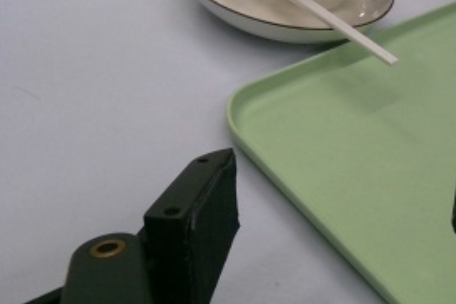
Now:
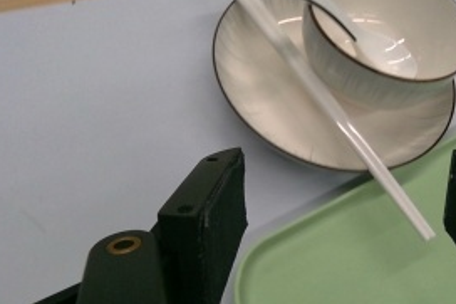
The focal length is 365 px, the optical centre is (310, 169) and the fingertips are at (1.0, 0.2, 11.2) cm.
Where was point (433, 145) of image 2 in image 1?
[383, 12]
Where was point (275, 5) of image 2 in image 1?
out of view
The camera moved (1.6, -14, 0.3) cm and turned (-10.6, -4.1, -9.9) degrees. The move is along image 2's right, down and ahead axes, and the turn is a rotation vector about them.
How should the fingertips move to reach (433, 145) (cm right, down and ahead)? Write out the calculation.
Match in image 1: (383, 12)
Lens distortion: small
Without the rotation = (383, 12) rotated by (10.6, 4.1, 9.9) degrees = (455, -60)
Shift in y = -60 − 145 = -205 px
Pixels from centre = -60 − 169 = -229 px
Depth = (focal length × move down − pixels from centre × move ahead) / shift = (365 × (-14) − (-229) × 0.3) / (-205) = (-5110 − (-68.7)) / (-205) = -5041.3 / (-205) = 24.6 cm
Right of the camera = (x − centre x) × depth / focal length = (433 − 310) × 24.6 / 365 = 8.3 cm
Down from the camera = (y − centre y) × depth / focal length = (145 − 169) × 24.6 / 365 = -1.6 cm
From the fingertips = (right, down, depth) − fingertips = (8.3, -1.6, 24.6) − (1.0, 0.2, 11.2) = (7.3, -1.8, 13.4) cm
Between the fingers? no
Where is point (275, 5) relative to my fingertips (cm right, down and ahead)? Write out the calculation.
Match in image 1: out of view, so can't triangulate
Estimated depth ≈ 29.1 cm
Right of the camera = (x − centre x) × depth / focal length = (275 − 310) × 29.1 / 365 = -2.8 cm
Down from the camera = (y − centre y) × depth / focal length = (5 − 169) × 29.1 / 365 = -13.1 cm
From the fingertips = (right, down, depth) − fingertips = (-2.8, -13.1, 29.1) − (1.0, 0.2, 11.2) = (-3.8, -13.3, 17.9) cm
Between the fingers? no
